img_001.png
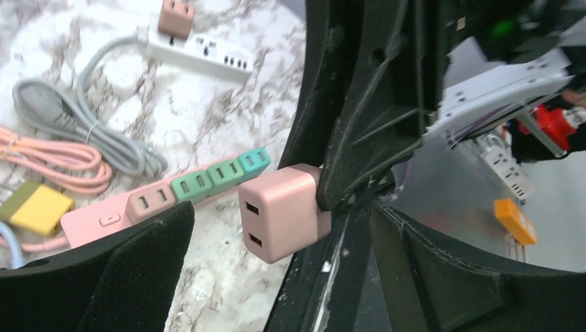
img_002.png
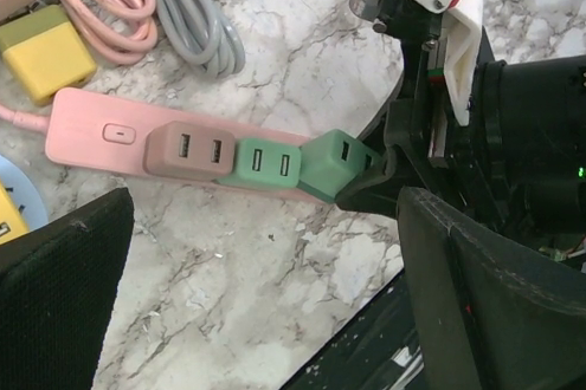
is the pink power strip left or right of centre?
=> left
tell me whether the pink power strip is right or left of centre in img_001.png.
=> left
